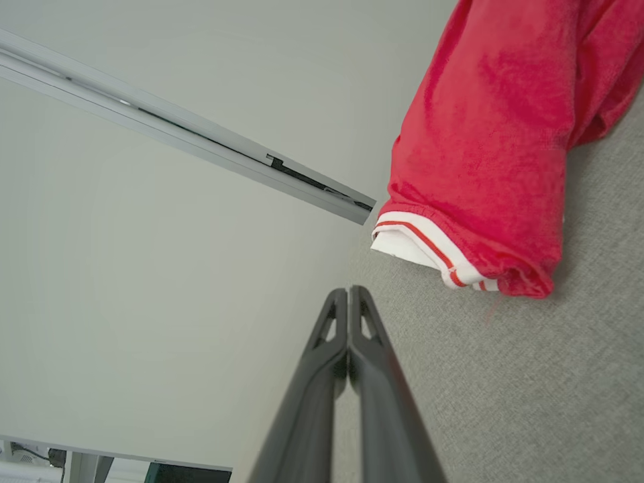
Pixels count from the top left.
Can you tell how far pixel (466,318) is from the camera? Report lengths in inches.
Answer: ~8.4in
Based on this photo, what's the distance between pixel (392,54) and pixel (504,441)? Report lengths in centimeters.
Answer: ~47.2cm
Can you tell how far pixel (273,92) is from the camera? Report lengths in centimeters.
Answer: ~47.9cm
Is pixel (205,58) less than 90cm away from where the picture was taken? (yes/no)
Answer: yes
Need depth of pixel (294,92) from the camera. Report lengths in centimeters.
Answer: ~47.7cm
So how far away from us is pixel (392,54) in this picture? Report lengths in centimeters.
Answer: ~45.4cm
